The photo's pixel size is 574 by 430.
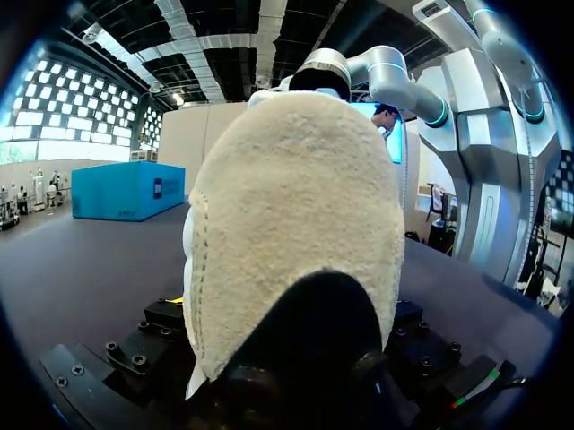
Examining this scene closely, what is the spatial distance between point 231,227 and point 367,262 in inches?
1.72

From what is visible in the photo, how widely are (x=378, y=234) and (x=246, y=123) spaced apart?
60 millimetres

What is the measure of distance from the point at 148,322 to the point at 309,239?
0.090m

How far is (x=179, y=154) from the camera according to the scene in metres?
2.193

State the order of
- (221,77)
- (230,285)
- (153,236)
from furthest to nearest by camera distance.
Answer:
1. (221,77)
2. (153,236)
3. (230,285)

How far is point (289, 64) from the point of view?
13.031 feet

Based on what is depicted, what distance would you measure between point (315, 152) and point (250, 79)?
20.306 feet

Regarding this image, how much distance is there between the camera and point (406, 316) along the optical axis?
7.9 cm

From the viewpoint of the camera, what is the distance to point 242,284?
5.1cm

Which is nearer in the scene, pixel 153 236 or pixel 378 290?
pixel 378 290

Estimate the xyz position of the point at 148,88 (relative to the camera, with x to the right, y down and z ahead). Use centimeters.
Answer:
(-411.2, -395.4, 351.1)

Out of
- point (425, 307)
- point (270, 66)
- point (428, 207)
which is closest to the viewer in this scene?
point (425, 307)

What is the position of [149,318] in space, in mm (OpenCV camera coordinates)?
(-69, 50, 68)

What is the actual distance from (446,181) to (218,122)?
3.316 metres

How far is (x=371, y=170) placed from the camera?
0.199 feet

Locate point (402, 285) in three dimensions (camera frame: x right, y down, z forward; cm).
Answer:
(13.7, 7.7, 18.2)

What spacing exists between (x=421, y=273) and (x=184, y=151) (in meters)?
2.705

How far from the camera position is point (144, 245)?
0.228m

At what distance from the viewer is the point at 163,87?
12.433ft

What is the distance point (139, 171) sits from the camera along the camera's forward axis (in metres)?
0.323

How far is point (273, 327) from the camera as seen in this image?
48 mm

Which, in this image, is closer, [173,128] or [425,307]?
[425,307]

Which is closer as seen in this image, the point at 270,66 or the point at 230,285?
the point at 230,285
